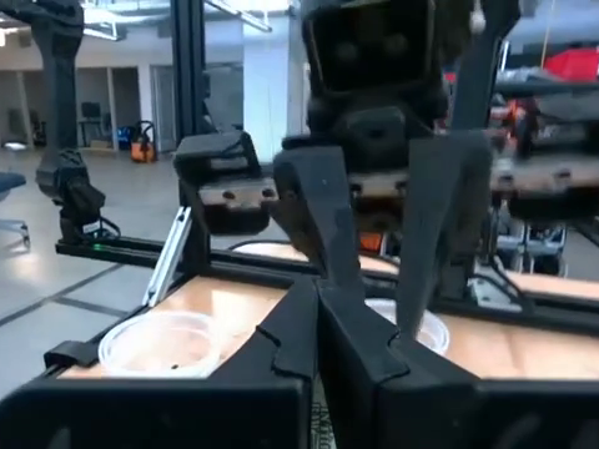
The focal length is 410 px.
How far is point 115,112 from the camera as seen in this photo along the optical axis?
15.621 ft

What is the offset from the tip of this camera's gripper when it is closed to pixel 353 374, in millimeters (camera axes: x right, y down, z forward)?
(6, 7, -39)

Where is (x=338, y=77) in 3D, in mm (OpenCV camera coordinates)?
(17, -63, 175)

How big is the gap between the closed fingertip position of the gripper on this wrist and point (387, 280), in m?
0.480

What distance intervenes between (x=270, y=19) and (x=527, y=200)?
5.117 meters

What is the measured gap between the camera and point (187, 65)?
1.732 ft

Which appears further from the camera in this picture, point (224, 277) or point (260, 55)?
point (260, 55)

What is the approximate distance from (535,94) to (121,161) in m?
4.596

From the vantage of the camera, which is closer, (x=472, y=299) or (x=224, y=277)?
(x=472, y=299)

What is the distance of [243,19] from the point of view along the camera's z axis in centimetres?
467.9

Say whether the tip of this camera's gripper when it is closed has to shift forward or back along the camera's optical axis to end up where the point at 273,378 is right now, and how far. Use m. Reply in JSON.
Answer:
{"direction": "back", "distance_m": 0.052}

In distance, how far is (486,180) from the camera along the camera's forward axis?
0.158m

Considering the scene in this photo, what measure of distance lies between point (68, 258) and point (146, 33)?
9.895 feet

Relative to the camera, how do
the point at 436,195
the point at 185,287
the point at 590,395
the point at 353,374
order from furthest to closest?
the point at 185,287
the point at 436,195
the point at 353,374
the point at 590,395

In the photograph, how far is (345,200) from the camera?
0.158 metres

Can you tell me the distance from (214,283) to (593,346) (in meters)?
0.469

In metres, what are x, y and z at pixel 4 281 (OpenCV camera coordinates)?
(-1.930, 0.371, 2.488)

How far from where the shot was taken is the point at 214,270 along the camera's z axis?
60.3cm

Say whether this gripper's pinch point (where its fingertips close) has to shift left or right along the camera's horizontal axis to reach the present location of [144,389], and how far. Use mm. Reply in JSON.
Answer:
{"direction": "left", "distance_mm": 17}

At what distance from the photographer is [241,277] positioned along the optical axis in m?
0.591

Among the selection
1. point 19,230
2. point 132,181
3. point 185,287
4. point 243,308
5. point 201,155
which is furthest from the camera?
point 132,181

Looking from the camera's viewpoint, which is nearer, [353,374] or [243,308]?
[353,374]

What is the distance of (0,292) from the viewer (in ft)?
7.649

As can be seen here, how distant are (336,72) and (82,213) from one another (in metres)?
0.615

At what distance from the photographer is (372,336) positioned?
73 mm

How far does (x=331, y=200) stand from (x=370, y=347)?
9.5 cm

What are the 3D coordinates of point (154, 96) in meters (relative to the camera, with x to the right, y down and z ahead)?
(-1.753, -1.539, 4.734)
